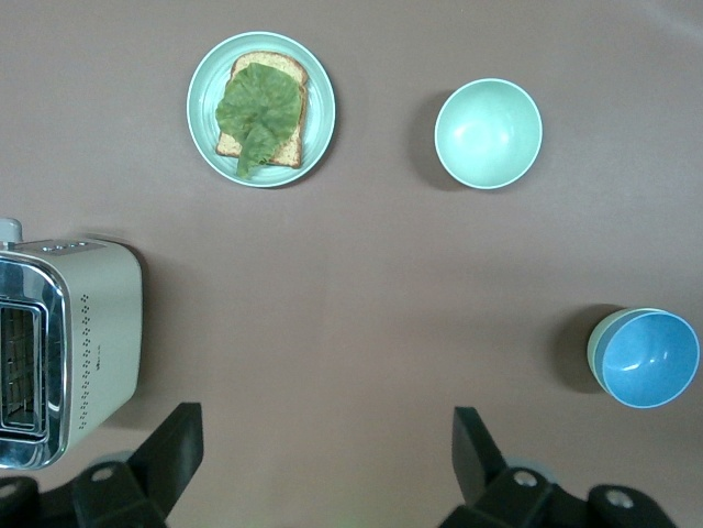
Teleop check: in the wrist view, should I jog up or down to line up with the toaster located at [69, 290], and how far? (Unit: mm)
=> up by 12 millimeters
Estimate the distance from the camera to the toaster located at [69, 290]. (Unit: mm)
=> ~458 millimeters
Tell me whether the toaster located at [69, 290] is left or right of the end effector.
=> left
